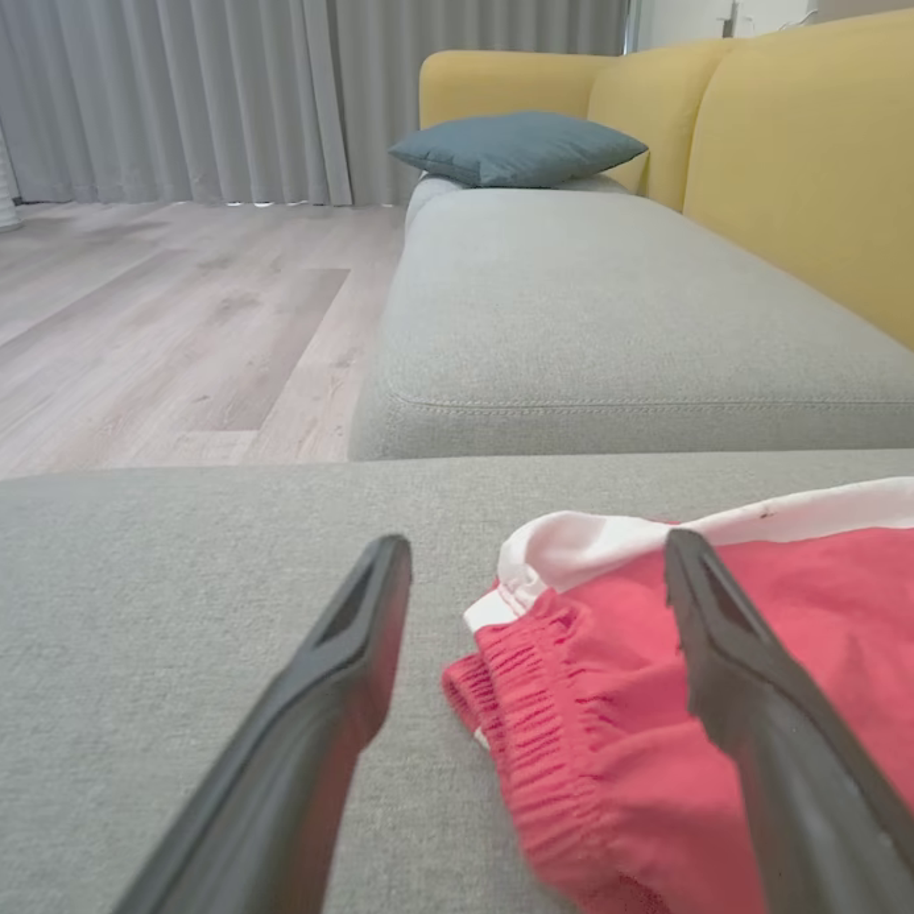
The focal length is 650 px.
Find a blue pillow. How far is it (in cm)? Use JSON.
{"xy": [525, 149], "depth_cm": 146.5}
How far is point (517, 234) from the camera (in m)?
0.946
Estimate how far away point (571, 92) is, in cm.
241.6
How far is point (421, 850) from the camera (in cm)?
16.8
